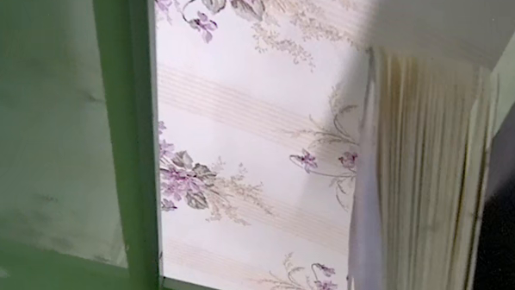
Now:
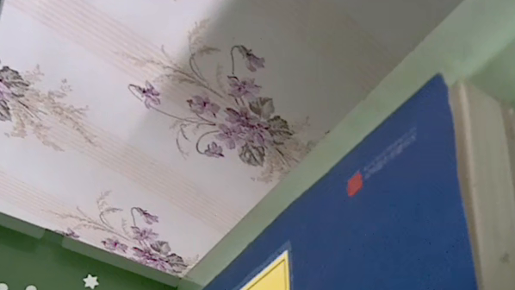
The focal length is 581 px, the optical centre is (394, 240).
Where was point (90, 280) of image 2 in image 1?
out of view
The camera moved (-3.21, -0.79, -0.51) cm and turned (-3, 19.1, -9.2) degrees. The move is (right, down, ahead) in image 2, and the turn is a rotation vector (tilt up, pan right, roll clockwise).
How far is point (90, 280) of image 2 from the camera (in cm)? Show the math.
Same point in image 1: out of view, so can't triangulate
Estimated depth ≈ 39.9 cm
